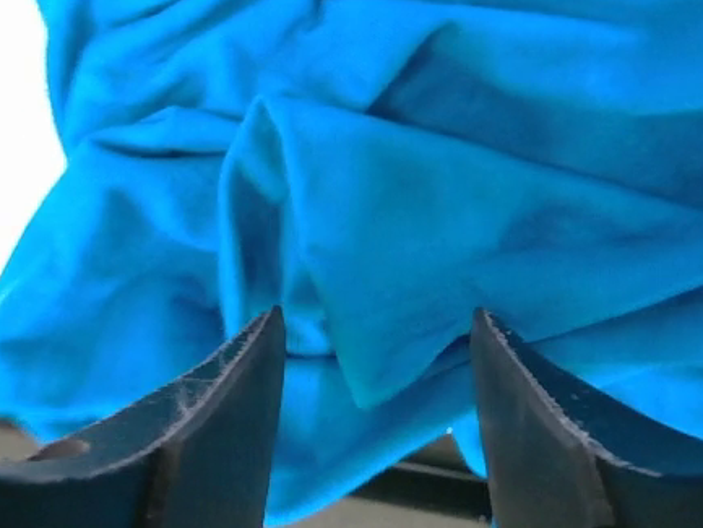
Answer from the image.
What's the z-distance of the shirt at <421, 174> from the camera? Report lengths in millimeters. Approximately 141 millimeters.
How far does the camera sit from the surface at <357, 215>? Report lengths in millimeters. Approximately 143 millimeters.
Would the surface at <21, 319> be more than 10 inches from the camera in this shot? No.
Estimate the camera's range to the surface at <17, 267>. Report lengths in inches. Approximately 5.9 inches.
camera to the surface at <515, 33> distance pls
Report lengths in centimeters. Approximately 12.4 centimeters.
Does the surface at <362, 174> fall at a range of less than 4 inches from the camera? No.
